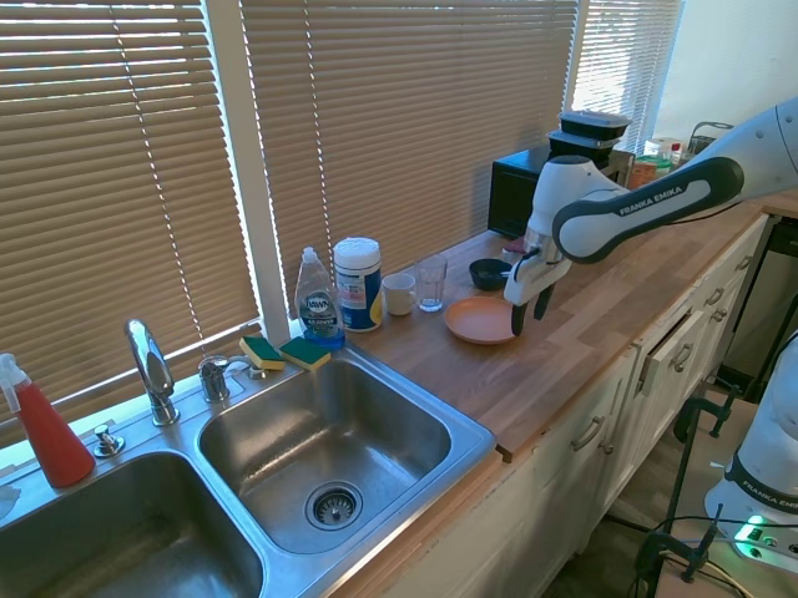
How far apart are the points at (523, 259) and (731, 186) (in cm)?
32.2
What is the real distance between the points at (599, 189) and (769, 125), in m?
0.24
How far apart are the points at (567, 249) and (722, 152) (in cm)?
23.1
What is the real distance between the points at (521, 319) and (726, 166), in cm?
43.1
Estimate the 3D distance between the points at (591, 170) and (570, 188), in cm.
4.4
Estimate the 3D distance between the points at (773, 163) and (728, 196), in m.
0.06
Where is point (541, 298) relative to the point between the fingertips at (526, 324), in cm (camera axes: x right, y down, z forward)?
3.1, -5.4, -0.1
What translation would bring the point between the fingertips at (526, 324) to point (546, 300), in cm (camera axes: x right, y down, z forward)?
3.9, -4.9, -0.6
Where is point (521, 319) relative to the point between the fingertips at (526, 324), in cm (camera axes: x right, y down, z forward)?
-2.6, -1.3, -6.4
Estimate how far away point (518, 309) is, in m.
0.96
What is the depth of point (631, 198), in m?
0.70
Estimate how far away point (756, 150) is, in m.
0.63
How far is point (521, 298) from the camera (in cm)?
90.4
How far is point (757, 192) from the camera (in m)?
0.66
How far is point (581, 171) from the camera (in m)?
0.82
